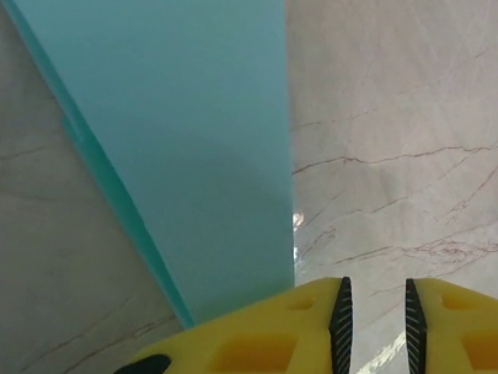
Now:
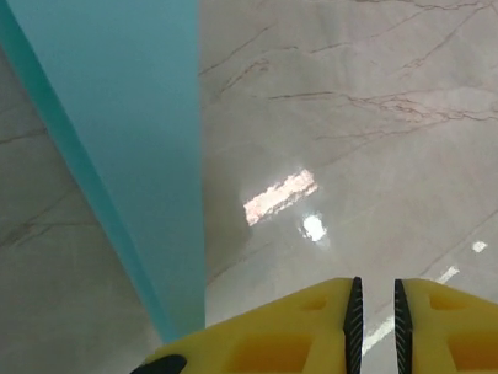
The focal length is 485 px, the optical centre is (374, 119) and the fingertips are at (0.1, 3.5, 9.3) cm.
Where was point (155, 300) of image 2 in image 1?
out of view
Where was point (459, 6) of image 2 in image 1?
out of view
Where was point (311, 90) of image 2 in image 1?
[371, 248]
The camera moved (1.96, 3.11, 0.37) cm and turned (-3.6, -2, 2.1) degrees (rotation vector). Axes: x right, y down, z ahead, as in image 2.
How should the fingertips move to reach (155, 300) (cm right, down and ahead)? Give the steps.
Same point in image 1: out of view, so can't triangulate
Estimated depth: about 9.7 cm
Right of the camera = (x - centre x) * depth / focal length = (155 - 374) * 9.7 / 485 = -4.4 cm
Down from the camera = (y - centre y) * depth / focal length = (300 - 119) * 9.7 / 485 = 3.6 cm
Offset = (right, down, depth) - fingertips = (-4.4, 3.6, 9.7) - (0.1, 3.5, 9.3) = (-4.5, 0.1, 0.4) cm
Is that point where the fingertips would close? maybe
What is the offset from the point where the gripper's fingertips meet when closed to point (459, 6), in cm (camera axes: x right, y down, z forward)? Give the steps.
Same point in image 1: out of view, so can't triangulate
Estimated depth: about 14.7 cm
Right of the camera = (x - centre x) * depth / focal length = (459 - 374) * 14.7 / 485 = 2.6 cm
Down from the camera = (y - centre y) * depth / focal length = (6 - 119) * 14.7 / 485 = -3.4 cm
Offset = (right, down, depth) - fingertips = (2.6, -3.4, 14.7) - (0.1, 3.5, 9.3) = (2.5, -6.9, 5.4) cm
Is that point where the fingertips would close? no
